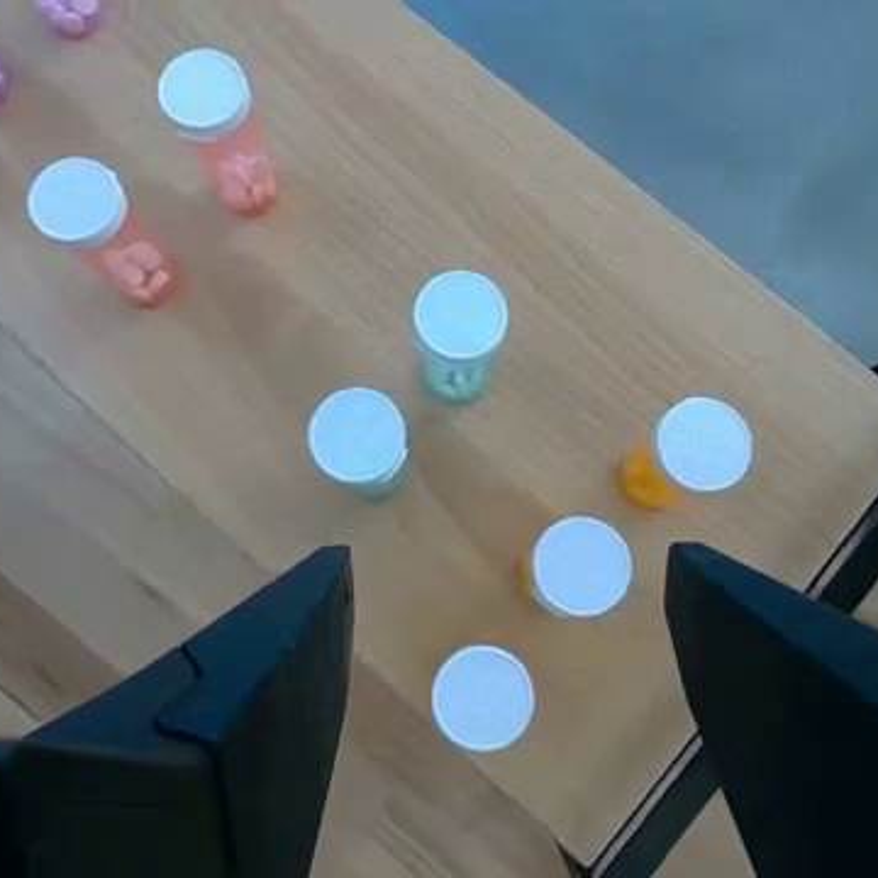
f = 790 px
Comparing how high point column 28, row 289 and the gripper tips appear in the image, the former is higher.
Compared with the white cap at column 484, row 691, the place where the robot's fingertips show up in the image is higher.
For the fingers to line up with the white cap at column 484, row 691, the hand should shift 1 mm to the left.
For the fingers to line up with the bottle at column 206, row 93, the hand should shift 82 mm to the left.
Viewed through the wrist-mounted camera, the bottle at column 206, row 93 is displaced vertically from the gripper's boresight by 70 mm up.
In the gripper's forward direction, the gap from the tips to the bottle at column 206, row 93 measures 158 mm.
